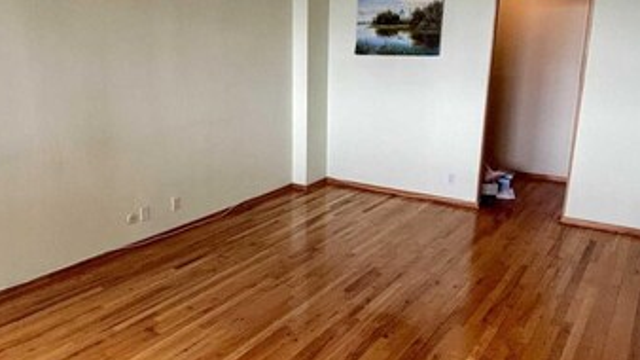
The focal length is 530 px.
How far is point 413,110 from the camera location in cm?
539

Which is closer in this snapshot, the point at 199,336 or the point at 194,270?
the point at 199,336

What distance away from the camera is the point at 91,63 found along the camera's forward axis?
136 inches

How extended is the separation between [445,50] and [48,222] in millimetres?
3745

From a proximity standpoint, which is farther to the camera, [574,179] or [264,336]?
[574,179]

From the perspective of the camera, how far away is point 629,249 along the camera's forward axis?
429 centimetres

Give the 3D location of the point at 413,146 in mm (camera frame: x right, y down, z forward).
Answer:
(937, -338, 5472)

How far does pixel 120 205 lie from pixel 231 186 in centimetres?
129

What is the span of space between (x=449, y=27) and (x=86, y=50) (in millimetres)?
3240

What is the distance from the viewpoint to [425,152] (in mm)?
5422

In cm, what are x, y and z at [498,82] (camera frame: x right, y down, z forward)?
(210, -116, 645)

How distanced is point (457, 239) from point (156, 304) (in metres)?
2.47

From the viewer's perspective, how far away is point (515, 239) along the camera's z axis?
4464 millimetres

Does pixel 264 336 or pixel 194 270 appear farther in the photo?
pixel 194 270

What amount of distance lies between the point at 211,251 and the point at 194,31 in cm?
177

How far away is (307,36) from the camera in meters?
5.33

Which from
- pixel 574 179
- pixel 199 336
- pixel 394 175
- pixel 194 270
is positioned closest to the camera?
pixel 199 336

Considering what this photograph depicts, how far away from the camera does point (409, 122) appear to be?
214 inches

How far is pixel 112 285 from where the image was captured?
341 centimetres

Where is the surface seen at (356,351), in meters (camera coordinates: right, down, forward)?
(0.18, 0.89, 2.77)

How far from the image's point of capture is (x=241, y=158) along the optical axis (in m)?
4.98

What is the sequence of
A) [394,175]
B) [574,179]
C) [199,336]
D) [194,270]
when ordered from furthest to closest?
[394,175] → [574,179] → [194,270] → [199,336]

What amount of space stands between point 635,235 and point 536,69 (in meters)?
2.43
